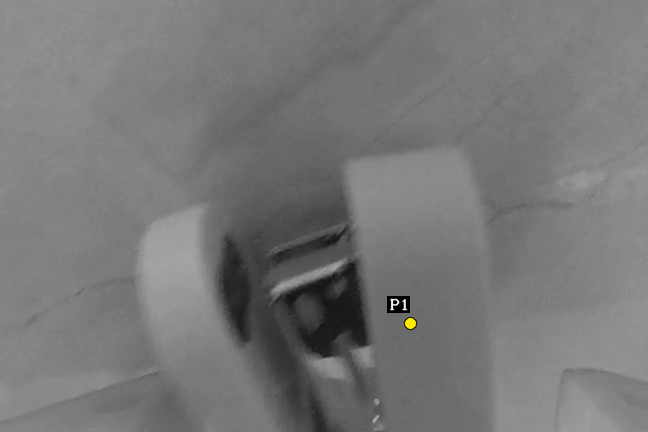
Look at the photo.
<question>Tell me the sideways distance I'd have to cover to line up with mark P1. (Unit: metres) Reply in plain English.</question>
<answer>Relative to the jaws, the side-to-side position of mark P1 is 0.003 m right.</answer>
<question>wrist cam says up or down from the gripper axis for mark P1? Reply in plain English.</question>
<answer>In the gripper's camera frame, the direction toward mark P1 is up.</answer>
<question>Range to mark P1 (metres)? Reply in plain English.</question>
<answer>The camera is separated from mark P1 by 0.075 m.</answer>
